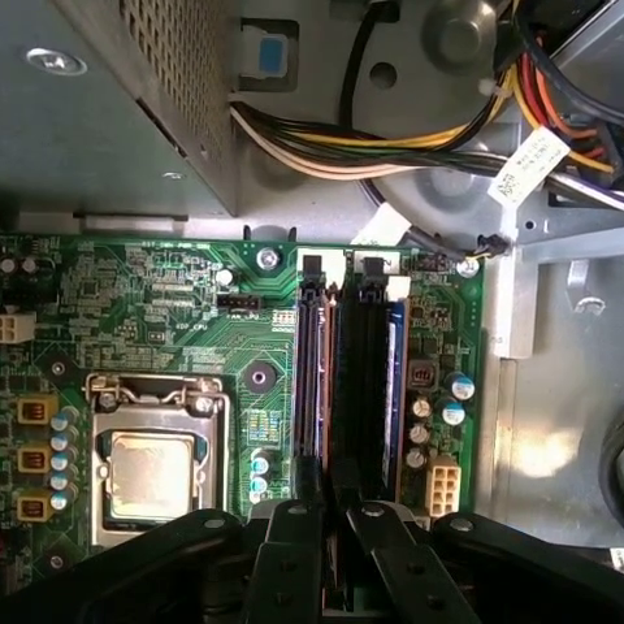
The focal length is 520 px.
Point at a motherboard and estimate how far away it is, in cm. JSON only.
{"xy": [74, 390], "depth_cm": 19.0}
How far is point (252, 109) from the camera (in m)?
0.17
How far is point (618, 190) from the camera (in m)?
0.17
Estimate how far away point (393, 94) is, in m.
0.19
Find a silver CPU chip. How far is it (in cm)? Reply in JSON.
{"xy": [148, 484], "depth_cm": 18.8}
